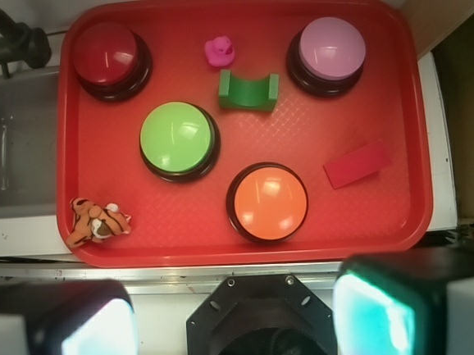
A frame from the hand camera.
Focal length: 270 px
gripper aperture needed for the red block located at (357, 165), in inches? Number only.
1.2
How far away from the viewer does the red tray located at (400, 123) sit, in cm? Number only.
30.1
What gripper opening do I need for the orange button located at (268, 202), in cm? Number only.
7.8
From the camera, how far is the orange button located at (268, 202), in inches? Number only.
10.1
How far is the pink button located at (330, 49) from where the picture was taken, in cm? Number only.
26.6
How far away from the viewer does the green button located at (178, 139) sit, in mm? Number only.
261
